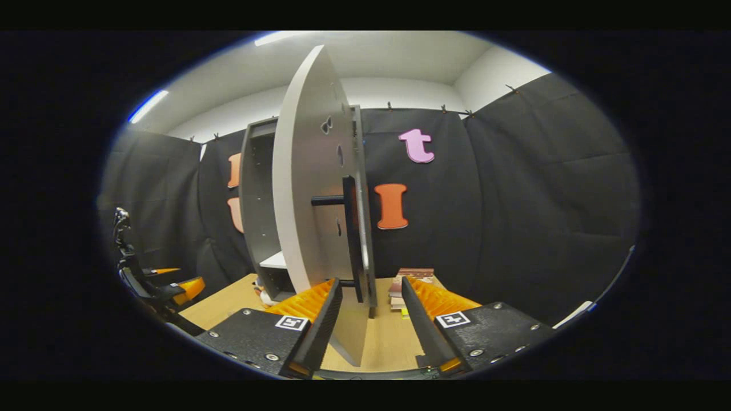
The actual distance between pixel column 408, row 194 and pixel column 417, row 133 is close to 384 millimeters.
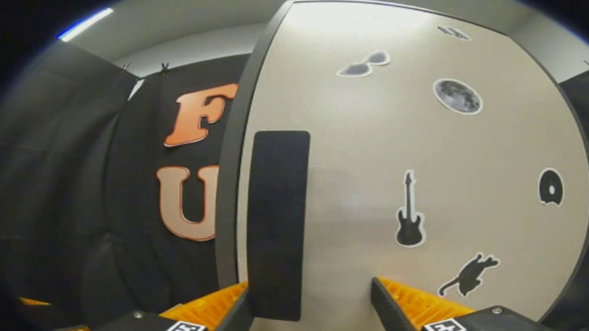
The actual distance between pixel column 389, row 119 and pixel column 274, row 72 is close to 120 millimeters.
